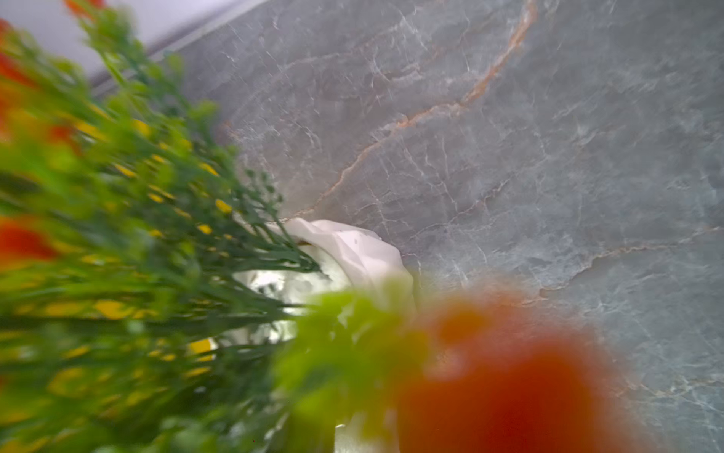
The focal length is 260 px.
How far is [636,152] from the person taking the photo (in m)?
0.130

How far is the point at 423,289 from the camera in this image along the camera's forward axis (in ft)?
0.529

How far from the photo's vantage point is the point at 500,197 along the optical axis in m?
0.150

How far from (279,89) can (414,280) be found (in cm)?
18.0

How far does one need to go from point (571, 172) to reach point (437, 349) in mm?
120

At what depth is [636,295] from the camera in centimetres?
12.6

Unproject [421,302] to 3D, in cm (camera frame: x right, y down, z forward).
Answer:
(3.7, 4.4, 16.1)

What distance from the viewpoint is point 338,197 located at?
7.35 inches

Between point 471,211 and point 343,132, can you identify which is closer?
point 471,211

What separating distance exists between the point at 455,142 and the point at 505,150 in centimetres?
2.9

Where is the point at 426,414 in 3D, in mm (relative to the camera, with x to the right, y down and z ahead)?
(17, 46, 68)

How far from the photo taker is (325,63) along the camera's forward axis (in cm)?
20.0

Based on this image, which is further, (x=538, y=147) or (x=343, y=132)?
(x=343, y=132)

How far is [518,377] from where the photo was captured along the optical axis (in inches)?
5.54

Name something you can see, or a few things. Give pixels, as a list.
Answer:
- pot [352, 249]

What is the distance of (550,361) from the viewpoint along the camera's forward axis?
136 millimetres

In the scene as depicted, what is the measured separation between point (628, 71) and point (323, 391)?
20.6cm

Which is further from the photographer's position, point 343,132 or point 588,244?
point 343,132
